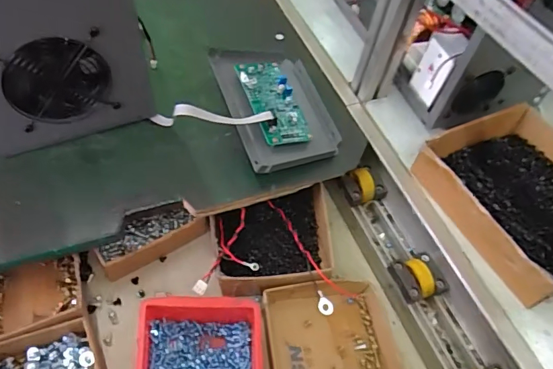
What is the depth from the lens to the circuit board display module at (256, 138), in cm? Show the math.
Edge pixels: (209, 50), (337, 153)
Actual span across the view ≈ 22.0 cm
Apparent span = sqrt((337 - 209)^2 + (153 - 50)^2) = 164 px
Focal length ≈ 460 px
Depth = focal length * actual span / apparent span = 460 * 22.0 / 164 = 61.7 cm
